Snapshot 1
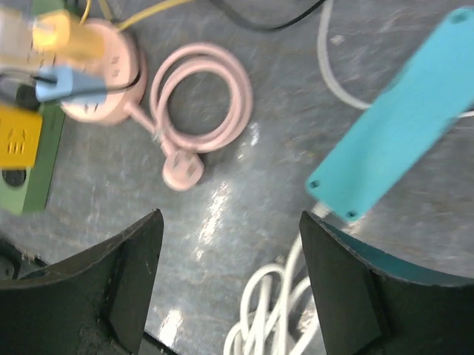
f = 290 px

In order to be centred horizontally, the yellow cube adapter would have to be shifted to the right.
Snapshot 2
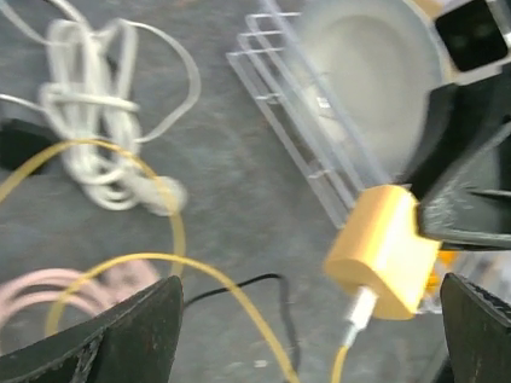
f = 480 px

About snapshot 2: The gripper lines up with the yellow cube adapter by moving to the right.
